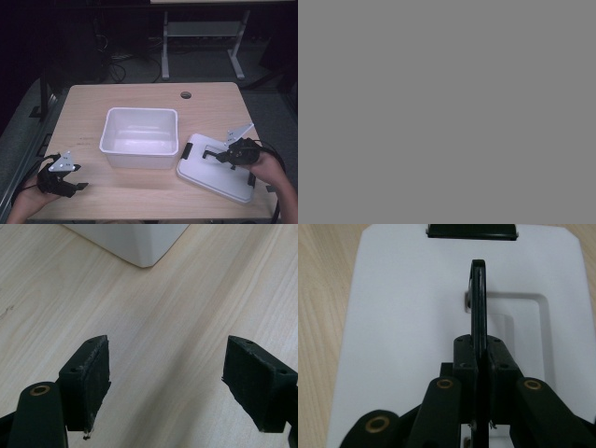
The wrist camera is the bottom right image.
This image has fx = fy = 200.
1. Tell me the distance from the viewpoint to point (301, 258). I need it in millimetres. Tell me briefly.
Roughly 190 millimetres.
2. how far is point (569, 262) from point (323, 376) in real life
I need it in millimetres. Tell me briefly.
Estimated: 209 millimetres.
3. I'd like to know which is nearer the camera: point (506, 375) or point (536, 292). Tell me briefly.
Point (506, 375), I think.
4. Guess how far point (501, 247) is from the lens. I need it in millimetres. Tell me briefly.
About 150 millimetres from the camera.
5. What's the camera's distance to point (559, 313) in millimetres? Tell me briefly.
I'd estimate 133 millimetres.
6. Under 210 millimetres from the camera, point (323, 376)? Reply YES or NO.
YES.
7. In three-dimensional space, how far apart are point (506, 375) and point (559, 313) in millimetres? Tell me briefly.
The distance is about 87 millimetres.
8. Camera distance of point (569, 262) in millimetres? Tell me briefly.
It's 146 millimetres away.
